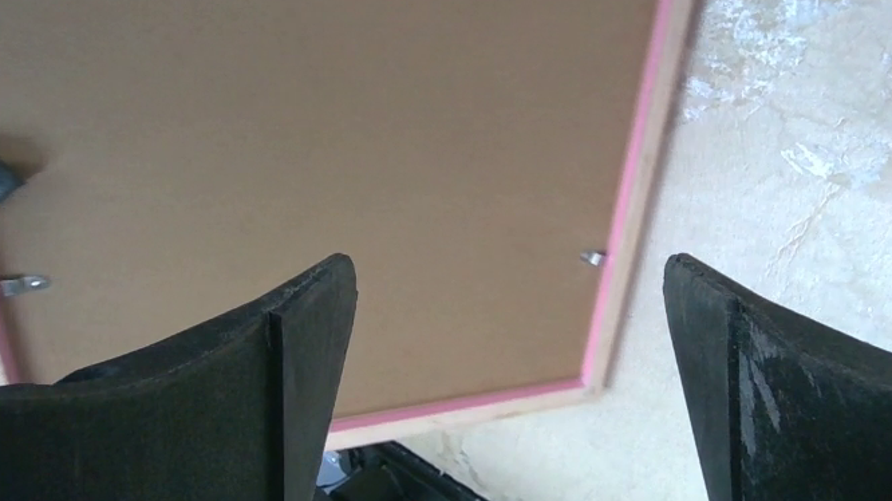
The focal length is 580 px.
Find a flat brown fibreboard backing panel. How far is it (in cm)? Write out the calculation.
Location: (299, 101)
Edges: (6, 160), (660, 160)
Apparent size = 660 - 6 = 654 px
Physical size ~ 31.0 cm
Depth = focal length * physical size / apparent size = 580 * 31.0 / 654 = 27.5 cm
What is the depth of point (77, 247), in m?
0.247
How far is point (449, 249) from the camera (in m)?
0.326
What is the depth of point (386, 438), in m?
0.361
